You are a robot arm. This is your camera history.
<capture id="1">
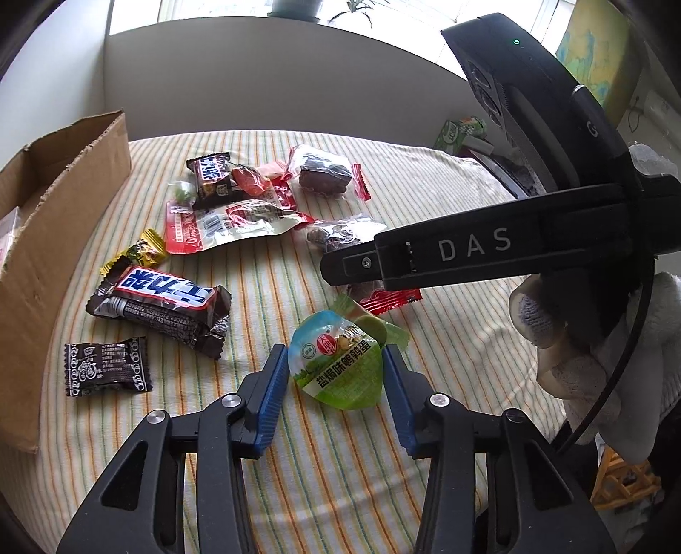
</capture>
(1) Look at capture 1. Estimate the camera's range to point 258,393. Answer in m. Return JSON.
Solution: {"value_m": 0.083}
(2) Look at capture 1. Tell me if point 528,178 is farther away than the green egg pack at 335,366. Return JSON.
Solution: {"value": true}
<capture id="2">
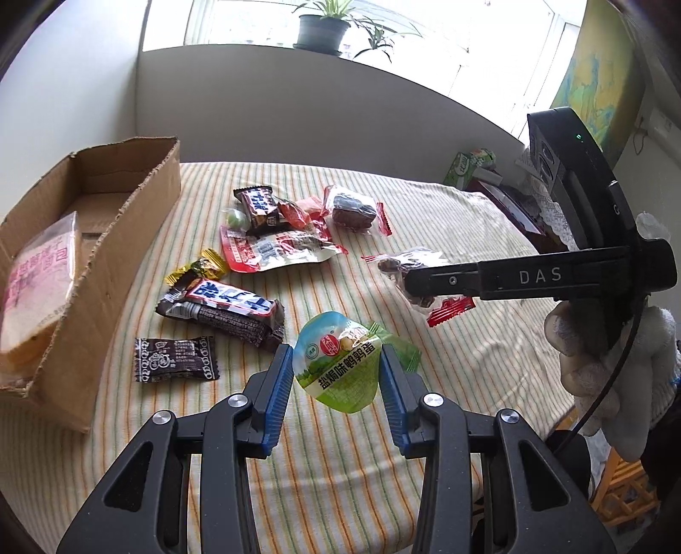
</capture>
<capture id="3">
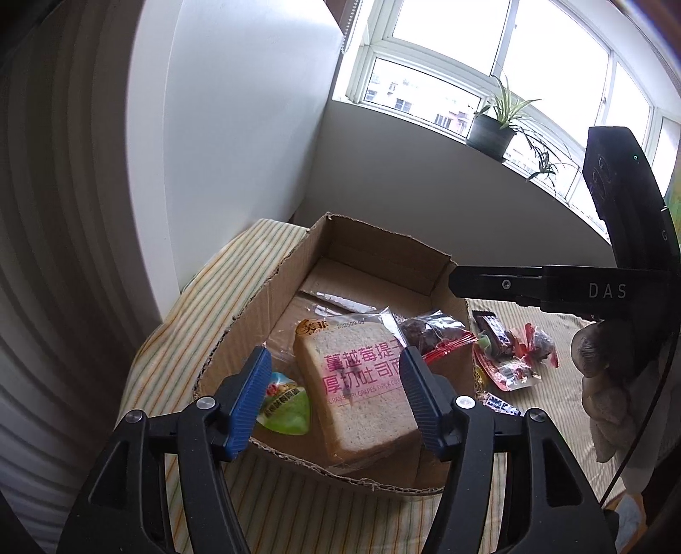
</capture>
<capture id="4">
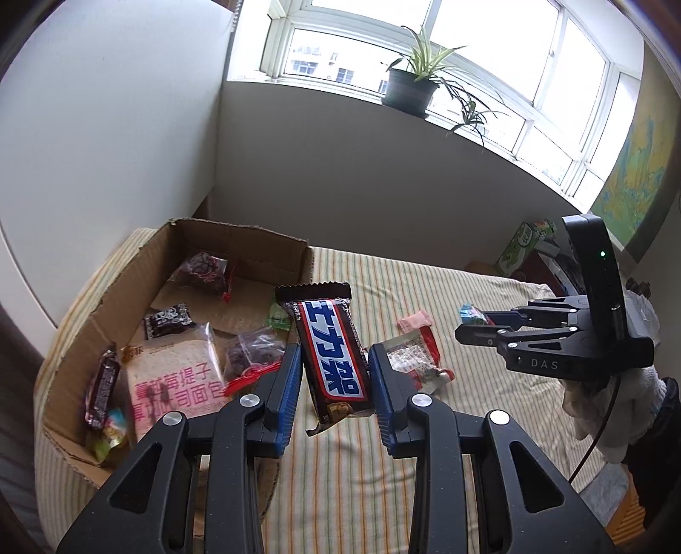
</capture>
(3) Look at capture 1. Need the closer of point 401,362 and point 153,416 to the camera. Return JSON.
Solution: {"value": "point 153,416"}
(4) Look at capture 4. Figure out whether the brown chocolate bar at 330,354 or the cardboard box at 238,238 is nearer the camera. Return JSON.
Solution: {"value": "brown chocolate bar"}
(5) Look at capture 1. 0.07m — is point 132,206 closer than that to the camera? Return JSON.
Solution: {"value": false}
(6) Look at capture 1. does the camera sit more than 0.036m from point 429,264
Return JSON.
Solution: {"value": true}
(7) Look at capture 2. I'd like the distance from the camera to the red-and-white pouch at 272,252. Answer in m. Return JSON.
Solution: {"value_m": 0.198}
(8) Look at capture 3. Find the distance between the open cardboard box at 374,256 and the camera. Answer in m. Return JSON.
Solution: {"value_m": 0.319}
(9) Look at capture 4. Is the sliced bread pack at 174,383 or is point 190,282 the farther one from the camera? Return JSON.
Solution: {"value": "point 190,282"}
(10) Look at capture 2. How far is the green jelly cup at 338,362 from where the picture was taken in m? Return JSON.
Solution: {"value_m": 0.109}
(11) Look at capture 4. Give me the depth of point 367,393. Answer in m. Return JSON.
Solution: {"value_m": 0.106}
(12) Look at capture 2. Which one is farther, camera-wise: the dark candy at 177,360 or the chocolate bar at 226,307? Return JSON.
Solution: {"value": "chocolate bar"}
